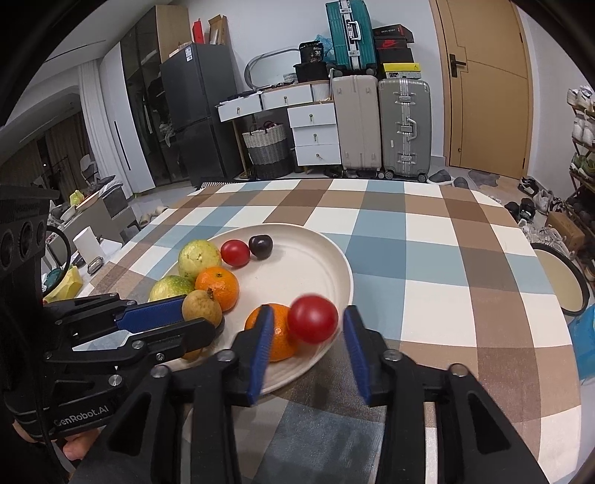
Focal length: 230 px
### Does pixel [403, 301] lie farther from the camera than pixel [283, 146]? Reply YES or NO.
NO

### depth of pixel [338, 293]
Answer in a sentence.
Pixel [338, 293] sits 194mm from the camera.

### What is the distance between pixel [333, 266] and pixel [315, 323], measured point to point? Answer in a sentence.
Measured point to point, pixel [333, 266] and pixel [315, 323] are 95mm apart.

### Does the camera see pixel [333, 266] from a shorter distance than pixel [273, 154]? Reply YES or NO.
YES

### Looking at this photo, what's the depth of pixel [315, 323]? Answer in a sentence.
As far as I can tell, pixel [315, 323] is 126mm from the camera.

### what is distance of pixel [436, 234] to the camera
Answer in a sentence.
The z-distance from the camera to pixel [436, 234] is 250mm.

